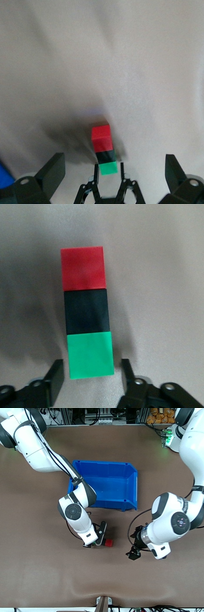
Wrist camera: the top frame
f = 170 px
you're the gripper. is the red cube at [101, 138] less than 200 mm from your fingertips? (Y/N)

Y

